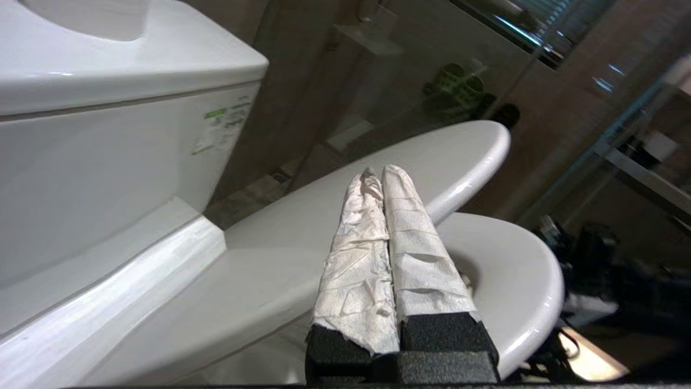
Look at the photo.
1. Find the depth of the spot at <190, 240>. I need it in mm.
About 533 mm
